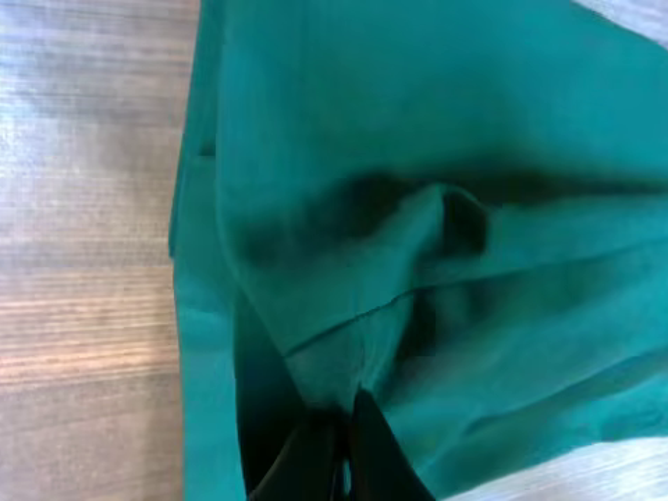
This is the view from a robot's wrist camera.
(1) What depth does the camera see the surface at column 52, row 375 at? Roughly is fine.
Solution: 18 cm
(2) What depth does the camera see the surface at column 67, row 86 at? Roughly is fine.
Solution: 14 cm
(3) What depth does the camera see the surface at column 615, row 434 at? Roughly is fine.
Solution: 32 cm
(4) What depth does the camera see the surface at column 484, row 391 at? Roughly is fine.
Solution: 25 cm
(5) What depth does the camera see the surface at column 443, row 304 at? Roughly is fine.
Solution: 21 cm
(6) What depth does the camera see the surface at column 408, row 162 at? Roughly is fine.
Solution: 19 cm
